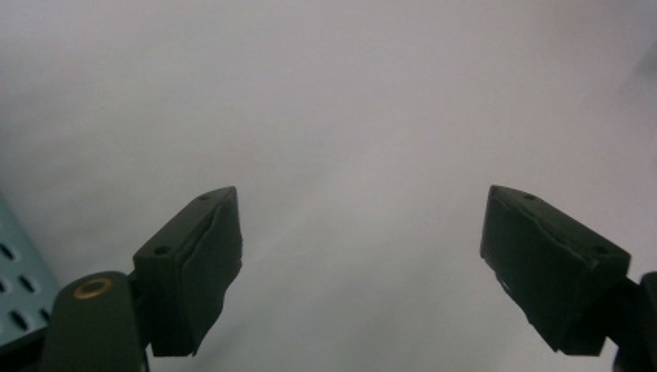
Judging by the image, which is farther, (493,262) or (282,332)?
(282,332)

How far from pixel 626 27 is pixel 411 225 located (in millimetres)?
271

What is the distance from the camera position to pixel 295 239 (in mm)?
174

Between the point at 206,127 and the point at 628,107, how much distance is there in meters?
0.304

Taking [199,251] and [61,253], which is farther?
[61,253]

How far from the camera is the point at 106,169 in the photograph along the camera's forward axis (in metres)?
0.164

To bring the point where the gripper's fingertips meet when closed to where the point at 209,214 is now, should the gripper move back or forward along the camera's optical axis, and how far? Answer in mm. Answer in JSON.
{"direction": "back", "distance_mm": 33}

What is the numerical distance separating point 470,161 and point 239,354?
169 millimetres

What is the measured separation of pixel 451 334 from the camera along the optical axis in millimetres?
177

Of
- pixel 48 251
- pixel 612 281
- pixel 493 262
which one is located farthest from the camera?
pixel 48 251

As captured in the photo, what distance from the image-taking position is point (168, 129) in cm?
17.7

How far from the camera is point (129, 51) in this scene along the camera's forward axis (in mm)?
184

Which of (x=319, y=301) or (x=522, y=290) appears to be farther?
(x=319, y=301)

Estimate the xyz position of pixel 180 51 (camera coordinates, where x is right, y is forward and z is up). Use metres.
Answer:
(-0.085, 0.191, 0.077)

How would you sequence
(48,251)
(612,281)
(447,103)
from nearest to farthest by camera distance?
(612,281) < (48,251) < (447,103)

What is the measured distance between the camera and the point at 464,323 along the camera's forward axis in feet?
0.591

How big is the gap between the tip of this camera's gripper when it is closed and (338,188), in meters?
0.074

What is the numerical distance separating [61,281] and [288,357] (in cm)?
10.7

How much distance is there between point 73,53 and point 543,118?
292 millimetres

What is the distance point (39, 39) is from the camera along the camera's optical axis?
0.176 meters

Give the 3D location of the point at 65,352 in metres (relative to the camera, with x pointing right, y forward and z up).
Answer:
(-0.038, 0.049, -0.024)

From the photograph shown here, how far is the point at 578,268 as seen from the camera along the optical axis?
0.066 metres

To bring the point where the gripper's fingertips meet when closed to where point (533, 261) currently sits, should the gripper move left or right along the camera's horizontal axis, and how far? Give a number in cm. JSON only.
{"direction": "right", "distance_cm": 3.8}

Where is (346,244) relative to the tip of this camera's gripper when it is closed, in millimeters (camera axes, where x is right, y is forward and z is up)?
(0, 66, -23)

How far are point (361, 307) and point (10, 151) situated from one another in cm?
18.5

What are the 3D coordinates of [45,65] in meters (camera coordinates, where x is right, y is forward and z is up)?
(-0.146, 0.173, 0.062)

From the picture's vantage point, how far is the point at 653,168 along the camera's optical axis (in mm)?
242
